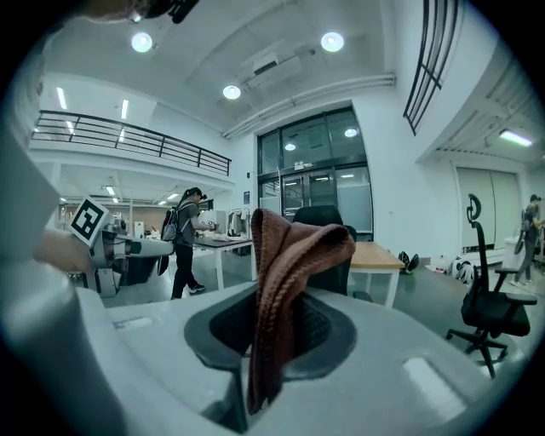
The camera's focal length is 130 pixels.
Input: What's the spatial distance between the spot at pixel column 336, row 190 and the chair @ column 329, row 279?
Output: about 2.975 m
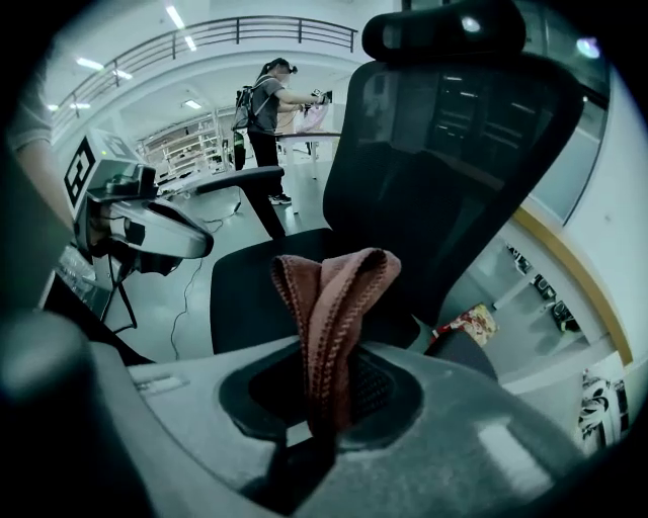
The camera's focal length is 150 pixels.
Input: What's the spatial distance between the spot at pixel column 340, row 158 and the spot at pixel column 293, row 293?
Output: about 0.441 m
